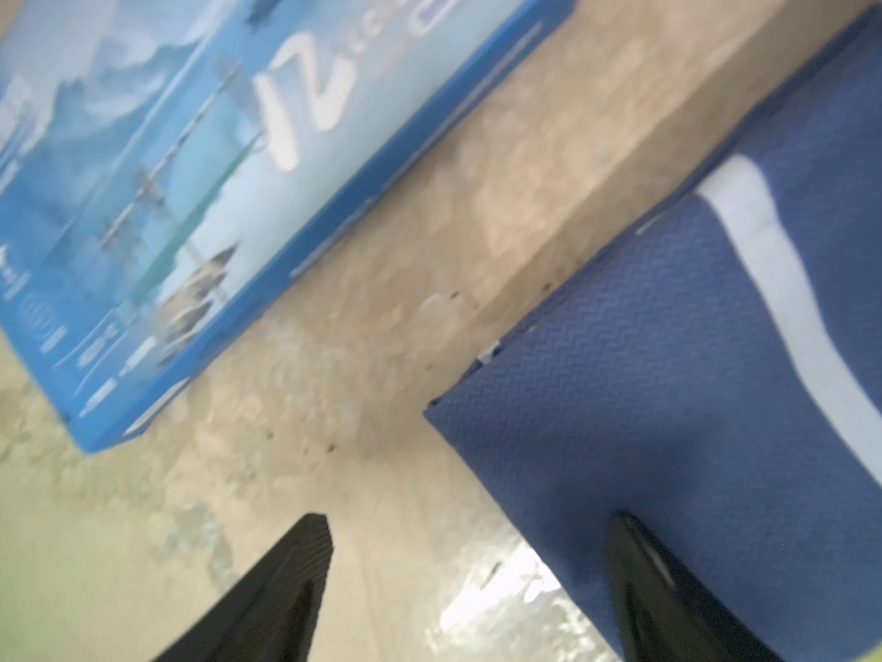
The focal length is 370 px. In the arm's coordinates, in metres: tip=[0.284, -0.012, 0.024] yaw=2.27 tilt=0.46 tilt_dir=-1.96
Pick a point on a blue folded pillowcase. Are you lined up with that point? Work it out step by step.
Blue folded pillowcase: pixel (745, 372)
Spot straight below the gripper: (480, 510)
Offset right in the image: about 0.062 m
Offset up in the image: about 0.042 m
Image right, in the arm's axes = (cos(yaw), sin(yaw)) = (cos(2.27), sin(2.27)) = (-0.644, 0.765)
Image up, in the arm's axes = (-sin(yaw), cos(yaw)) = (-0.765, -0.644)
Move = offset right * image right + offset up * image up = 0.062 * (-0.644, 0.765) + 0.042 * (-0.765, -0.644) = (-0.072, 0.020) m
New position = tip + move = (0.284, -0.012) + (-0.072, 0.020) = (0.212, 0.008) m
Length of the move = sqrt((-0.072)^2 + 0.020^2) = 0.075 m
Lined up (within 0.02 m)? 0.075 >= 0.02, so no
